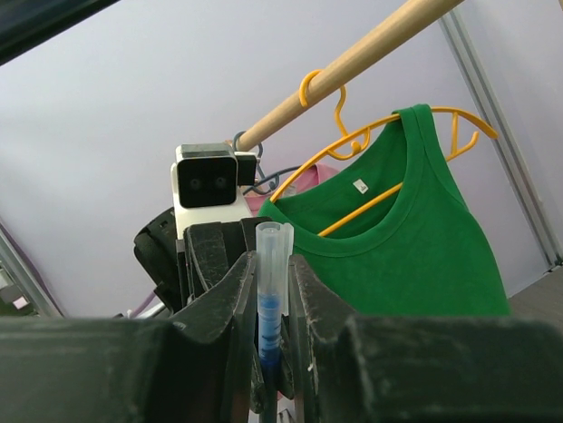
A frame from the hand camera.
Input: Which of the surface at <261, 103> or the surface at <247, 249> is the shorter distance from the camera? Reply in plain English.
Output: Going with the surface at <247, 249>.
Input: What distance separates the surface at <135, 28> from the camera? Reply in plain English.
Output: Maybe 27.3 inches.
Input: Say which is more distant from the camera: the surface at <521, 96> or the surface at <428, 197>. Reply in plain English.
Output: It's the surface at <521, 96>.
